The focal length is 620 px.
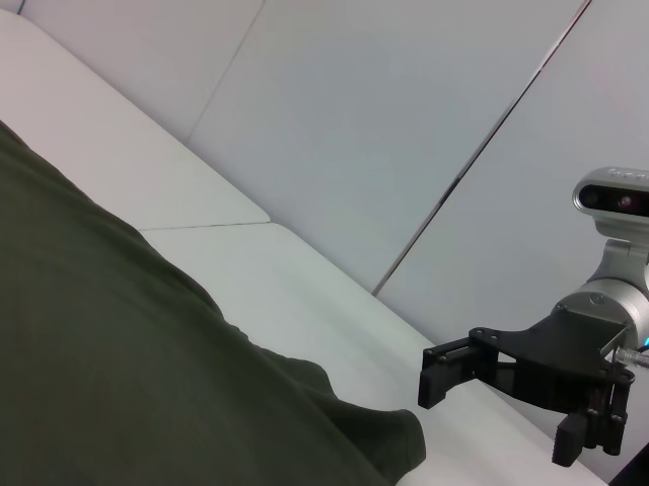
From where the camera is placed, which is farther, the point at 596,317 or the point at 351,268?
the point at 351,268

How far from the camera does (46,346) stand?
38.8 cm

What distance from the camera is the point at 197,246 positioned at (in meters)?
0.658

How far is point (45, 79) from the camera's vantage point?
82.5 centimetres

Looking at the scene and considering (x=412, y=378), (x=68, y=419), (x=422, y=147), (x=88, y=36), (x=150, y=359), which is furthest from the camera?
(x=88, y=36)

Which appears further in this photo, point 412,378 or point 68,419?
point 412,378

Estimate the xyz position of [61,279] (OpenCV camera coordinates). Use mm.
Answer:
(-188, 25, 456)

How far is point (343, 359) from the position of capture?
0.626 metres

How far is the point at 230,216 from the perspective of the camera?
80.1 cm

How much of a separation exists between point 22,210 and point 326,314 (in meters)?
0.335

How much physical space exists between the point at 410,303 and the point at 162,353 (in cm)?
47.0

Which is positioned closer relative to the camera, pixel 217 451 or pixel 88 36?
pixel 217 451

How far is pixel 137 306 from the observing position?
48.3 cm

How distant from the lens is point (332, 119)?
871 mm

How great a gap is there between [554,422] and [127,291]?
0.580 metres

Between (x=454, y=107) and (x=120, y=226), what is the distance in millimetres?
462

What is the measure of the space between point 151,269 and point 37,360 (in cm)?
17.8

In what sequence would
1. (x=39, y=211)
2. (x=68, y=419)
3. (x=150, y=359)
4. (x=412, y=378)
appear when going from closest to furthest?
(x=68, y=419) → (x=150, y=359) → (x=39, y=211) → (x=412, y=378)

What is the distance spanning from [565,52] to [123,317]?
609mm

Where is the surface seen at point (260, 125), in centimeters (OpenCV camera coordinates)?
(-8.5, -18.0, 91.0)

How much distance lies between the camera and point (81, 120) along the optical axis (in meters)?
0.773

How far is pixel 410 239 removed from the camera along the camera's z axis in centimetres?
84.7

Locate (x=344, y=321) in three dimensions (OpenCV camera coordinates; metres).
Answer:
(0.031, 0.087, 0.717)
